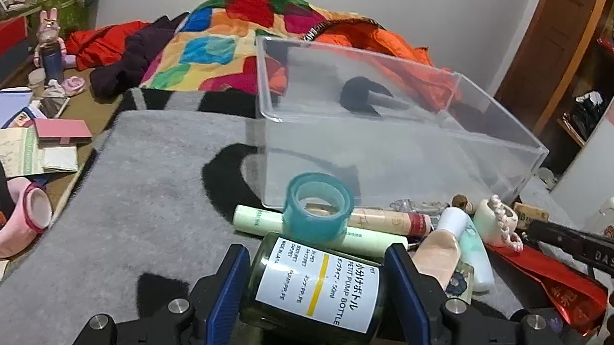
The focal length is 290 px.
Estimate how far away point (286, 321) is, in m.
0.10
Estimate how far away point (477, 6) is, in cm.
164.4
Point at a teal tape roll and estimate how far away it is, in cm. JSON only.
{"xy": [306, 226], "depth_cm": 15.1}
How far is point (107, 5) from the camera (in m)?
1.19
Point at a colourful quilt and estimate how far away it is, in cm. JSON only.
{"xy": [212, 52], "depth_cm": 59.7}
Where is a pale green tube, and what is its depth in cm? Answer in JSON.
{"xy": [256, 222], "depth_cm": 16.4}
